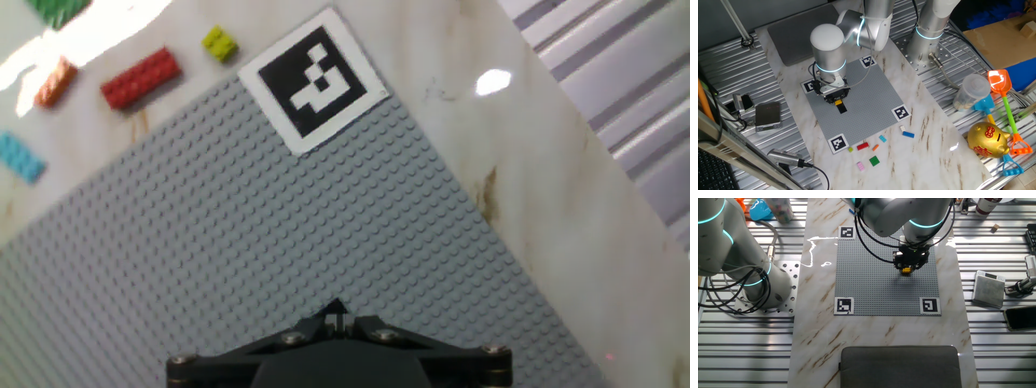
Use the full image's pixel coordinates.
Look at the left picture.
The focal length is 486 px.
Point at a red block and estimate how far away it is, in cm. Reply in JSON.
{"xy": [140, 78], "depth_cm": 30.2}
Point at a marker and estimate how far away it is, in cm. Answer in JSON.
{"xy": [313, 78], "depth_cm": 30.3}
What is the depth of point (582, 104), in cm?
30.3
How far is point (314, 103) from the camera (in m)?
0.303
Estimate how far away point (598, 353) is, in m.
0.304
